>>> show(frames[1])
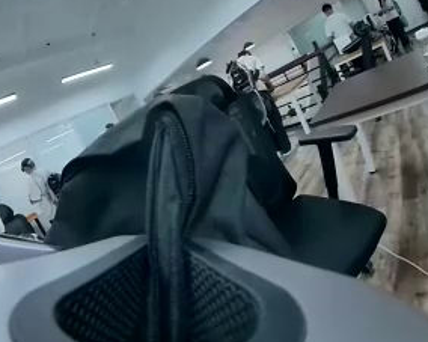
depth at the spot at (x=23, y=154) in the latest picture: 3.70 meters
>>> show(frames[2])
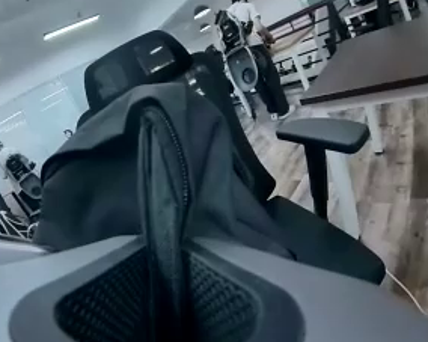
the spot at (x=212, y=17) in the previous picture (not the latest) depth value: 3.64 meters
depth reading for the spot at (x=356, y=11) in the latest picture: 2.17 meters
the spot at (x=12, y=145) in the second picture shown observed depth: 3.38 meters
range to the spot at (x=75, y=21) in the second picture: 3.24 meters
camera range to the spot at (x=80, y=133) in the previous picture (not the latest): 4.60 meters
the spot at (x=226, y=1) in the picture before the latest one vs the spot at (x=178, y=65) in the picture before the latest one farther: the spot at (x=178, y=65) in the picture before the latest one
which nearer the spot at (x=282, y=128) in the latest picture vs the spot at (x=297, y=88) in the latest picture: the spot at (x=282, y=128) in the latest picture
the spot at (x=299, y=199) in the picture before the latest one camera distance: 1.06 meters
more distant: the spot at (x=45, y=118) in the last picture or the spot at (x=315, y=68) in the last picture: the spot at (x=45, y=118) in the last picture
